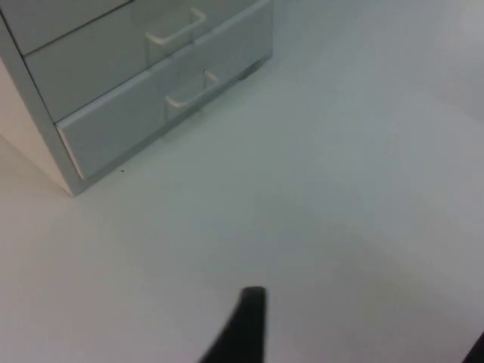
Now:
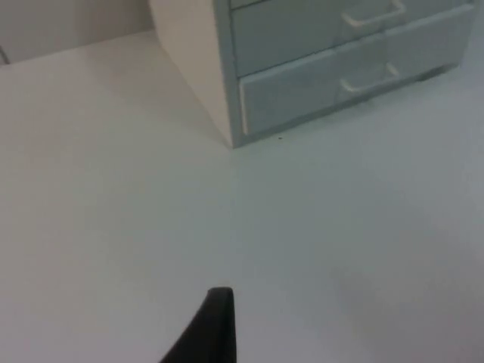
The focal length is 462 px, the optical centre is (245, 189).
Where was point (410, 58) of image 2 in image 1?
[225, 61]
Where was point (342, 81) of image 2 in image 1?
[167, 99]
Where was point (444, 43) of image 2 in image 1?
[251, 40]
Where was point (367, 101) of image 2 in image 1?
[199, 111]
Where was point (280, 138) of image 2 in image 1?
[122, 170]
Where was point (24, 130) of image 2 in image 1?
out of view
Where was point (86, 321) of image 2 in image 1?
out of view
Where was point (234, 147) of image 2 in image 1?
[74, 194]
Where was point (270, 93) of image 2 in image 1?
[96, 129]
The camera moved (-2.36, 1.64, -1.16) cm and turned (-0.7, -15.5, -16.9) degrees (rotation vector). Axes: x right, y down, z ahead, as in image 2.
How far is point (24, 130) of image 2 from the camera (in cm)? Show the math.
In image 1: out of view, so can't triangulate
Depth ~ 59.4 cm
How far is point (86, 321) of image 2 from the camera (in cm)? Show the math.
In image 1: out of view, so can't triangulate
Depth ~ 42.0 cm
